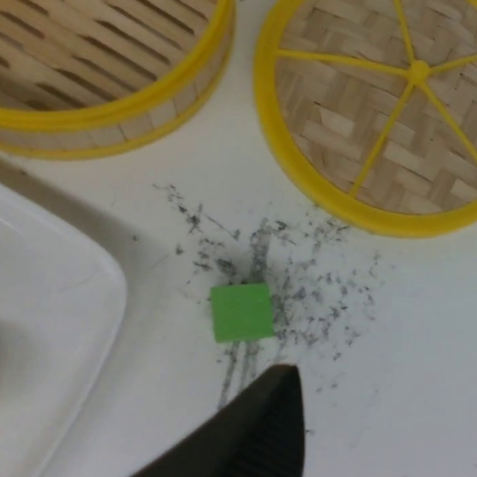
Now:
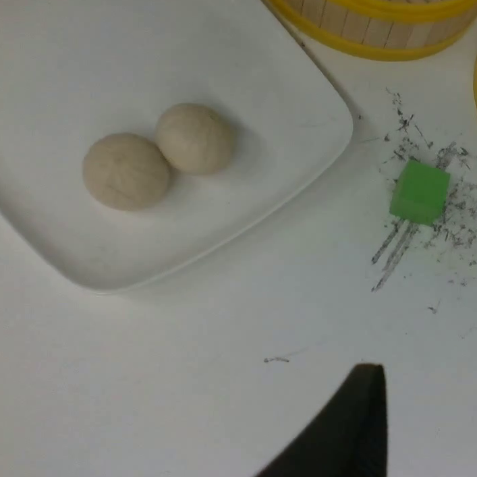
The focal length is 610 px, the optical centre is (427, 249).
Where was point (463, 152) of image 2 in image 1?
[280, 225]
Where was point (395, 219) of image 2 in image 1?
[227, 348]
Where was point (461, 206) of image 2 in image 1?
[300, 294]
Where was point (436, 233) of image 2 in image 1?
[283, 340]
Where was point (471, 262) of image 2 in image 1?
[335, 356]
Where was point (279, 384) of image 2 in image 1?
out of view
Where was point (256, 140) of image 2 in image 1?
[14, 335]
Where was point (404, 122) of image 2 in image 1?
[193, 219]
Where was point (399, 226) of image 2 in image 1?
[235, 353]
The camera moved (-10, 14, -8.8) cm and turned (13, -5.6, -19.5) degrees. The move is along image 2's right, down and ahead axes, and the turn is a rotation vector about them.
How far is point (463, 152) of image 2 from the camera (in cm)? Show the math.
Match in image 1: (280, 225)
Lens distortion: small
Corrected for the turn = (280, 225) rotated by (-13, 5.6, 19.5) degrees = (333, 324)
Disparity in y = 324 - 152 = 172 px
Pixels from centre = 324 - 249 = 75 px
Depth = (focal length · move down - pixels from centre · move ahead) / disparity = (610 · 14 - 75 · (-8.8)) / 172 = (8540 - (-660)) / 172 = 9200 / 172 = 53.5 cm
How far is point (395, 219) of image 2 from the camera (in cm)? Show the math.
Match in image 1: (227, 348)
Lens distortion: small
Corrected for the turn = (227, 348) rotated by (-13, 5.6, 19.5) degrees = (237, 424)
Disparity in y = 424 - 219 = 205 px
Pixels from centre = 424 - 249 = 175 px
Depth = (focal length · move down - pixels from centre · move ahead) / disparity = (610 · 14 - 175 · (-8.8)) / 205 = (8540 - (-1540)) / 205 = 10080 / 205 = 49.2 cm
